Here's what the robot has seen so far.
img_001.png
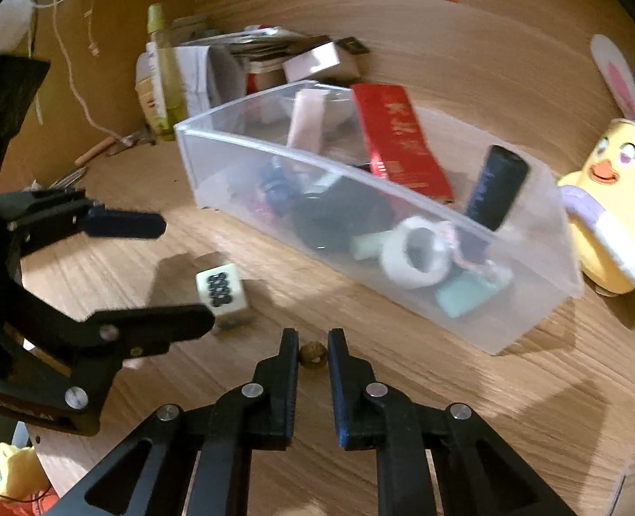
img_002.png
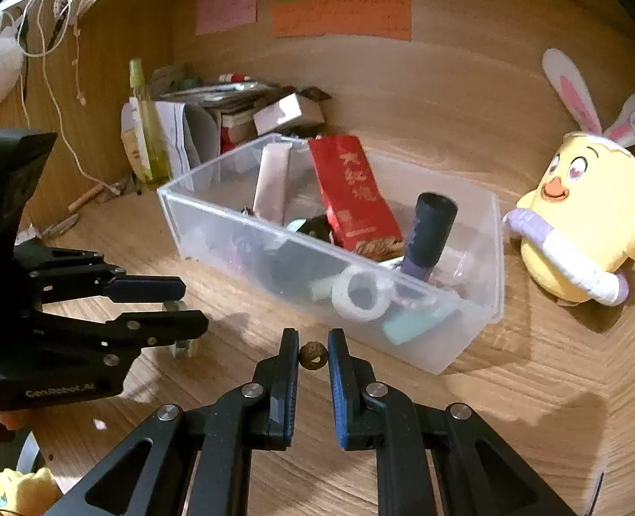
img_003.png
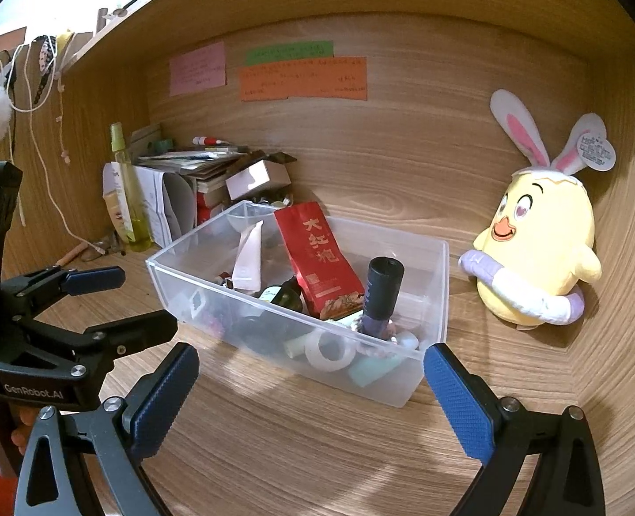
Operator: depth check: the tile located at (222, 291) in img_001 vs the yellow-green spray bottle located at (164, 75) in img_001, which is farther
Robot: yellow-green spray bottle
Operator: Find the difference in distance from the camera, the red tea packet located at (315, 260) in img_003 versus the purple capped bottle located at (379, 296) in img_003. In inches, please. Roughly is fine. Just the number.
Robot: 3
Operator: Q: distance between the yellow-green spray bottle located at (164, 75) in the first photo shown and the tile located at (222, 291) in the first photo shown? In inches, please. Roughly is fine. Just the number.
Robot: 13
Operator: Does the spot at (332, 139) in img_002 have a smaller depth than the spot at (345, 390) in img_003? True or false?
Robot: False
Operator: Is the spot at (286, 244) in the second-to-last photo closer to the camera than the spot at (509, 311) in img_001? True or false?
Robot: False
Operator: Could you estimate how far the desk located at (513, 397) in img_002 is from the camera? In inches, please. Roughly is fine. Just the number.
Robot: 6
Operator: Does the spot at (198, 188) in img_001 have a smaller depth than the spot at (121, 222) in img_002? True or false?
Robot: True
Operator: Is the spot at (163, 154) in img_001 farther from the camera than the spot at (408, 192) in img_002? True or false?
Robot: True
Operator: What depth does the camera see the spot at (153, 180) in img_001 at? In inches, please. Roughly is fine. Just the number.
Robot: 10
